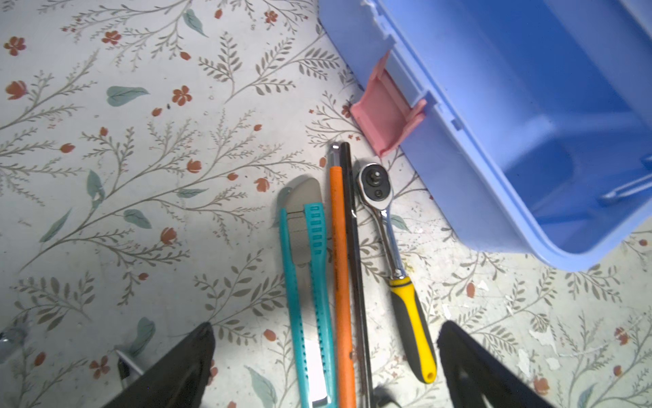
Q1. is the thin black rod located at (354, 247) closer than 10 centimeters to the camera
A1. nope

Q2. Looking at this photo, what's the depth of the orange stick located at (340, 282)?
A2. 16.2 centimeters

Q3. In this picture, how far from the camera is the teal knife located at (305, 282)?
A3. 16.5 centimeters

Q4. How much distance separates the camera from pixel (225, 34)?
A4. 20.8 centimeters

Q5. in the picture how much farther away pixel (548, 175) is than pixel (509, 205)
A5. 8.2 centimeters

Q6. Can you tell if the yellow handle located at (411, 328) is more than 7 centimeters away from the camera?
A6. yep

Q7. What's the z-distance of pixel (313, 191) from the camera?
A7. 17.4 centimeters

